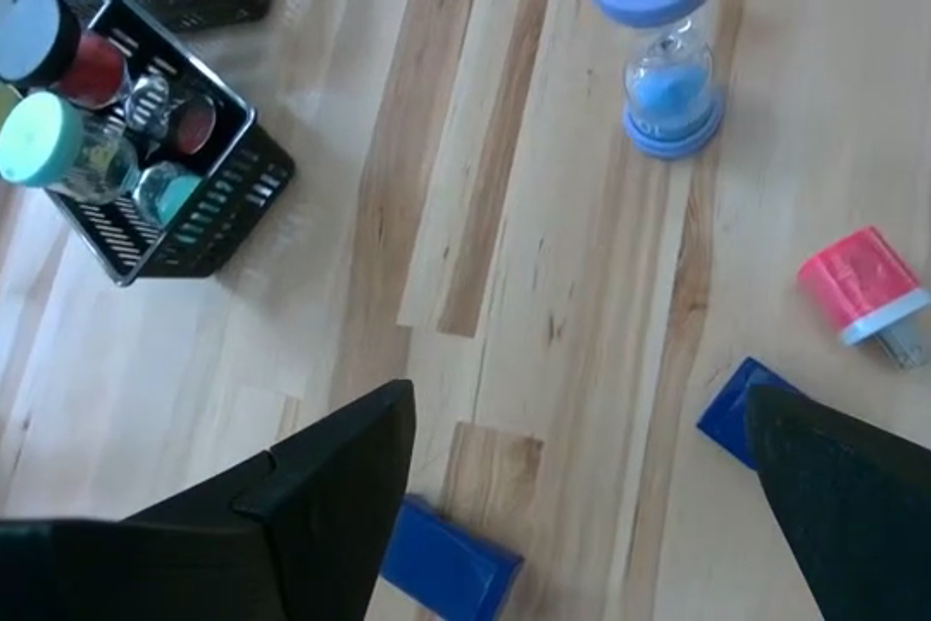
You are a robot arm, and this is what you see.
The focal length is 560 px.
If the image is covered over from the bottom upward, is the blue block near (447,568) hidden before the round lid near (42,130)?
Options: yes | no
yes
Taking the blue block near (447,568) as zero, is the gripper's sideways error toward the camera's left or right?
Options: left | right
right
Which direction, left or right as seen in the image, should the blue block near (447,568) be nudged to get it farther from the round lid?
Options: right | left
right
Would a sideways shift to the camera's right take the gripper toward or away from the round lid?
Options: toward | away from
away from
